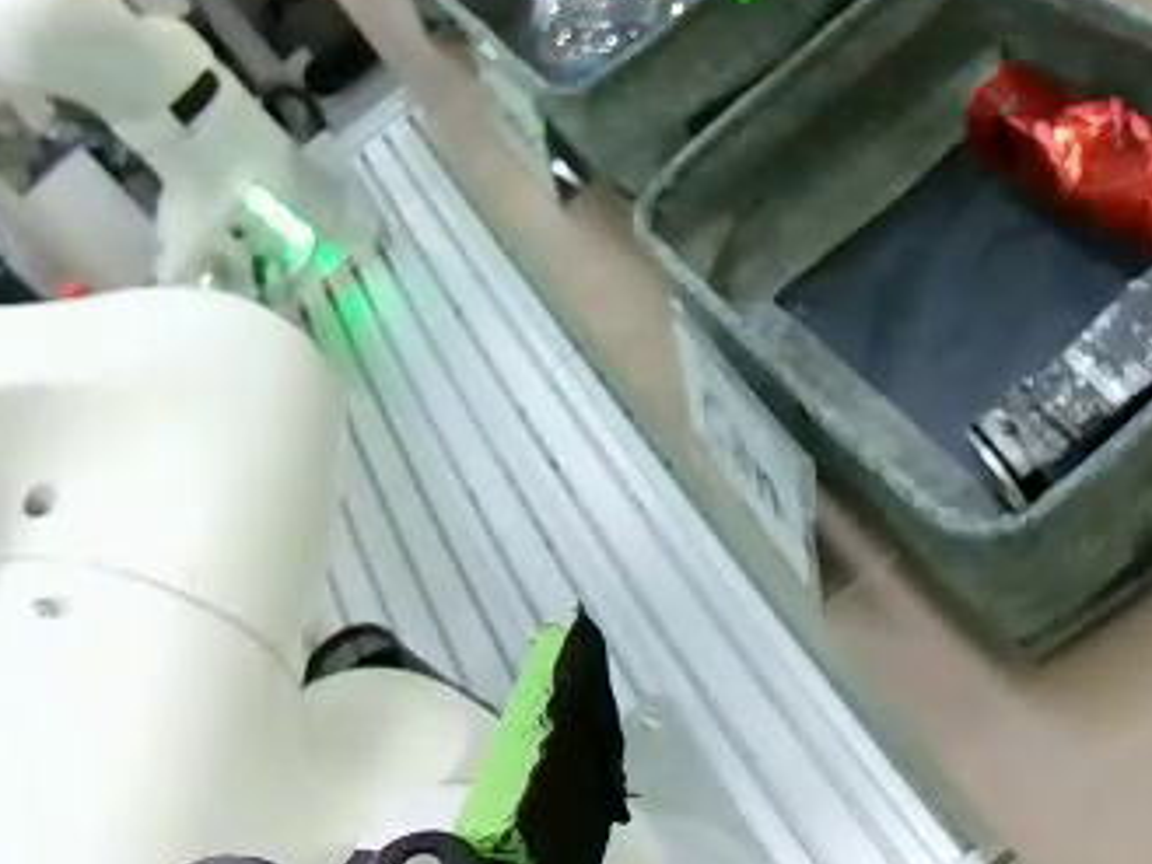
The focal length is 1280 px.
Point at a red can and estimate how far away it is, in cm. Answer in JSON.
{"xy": [1132, 176], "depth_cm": 51.8}
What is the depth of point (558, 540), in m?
0.776
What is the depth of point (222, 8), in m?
2.496
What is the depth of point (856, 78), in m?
0.625
